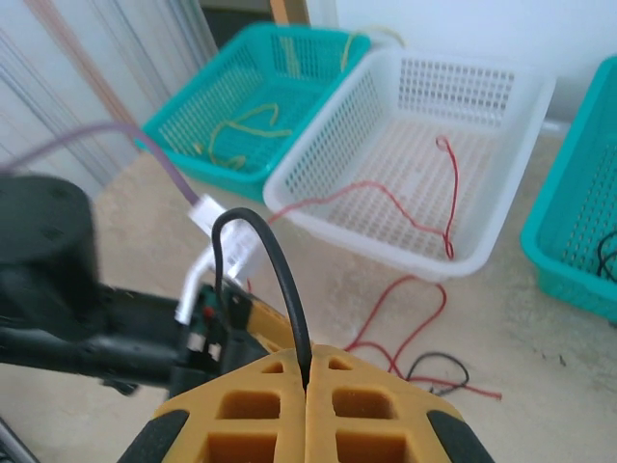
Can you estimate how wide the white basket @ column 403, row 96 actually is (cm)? 27.0
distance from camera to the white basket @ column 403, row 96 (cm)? 62.0
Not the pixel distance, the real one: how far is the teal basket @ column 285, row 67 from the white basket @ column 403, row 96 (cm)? 25.6
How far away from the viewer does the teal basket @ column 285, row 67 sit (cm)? 74.4
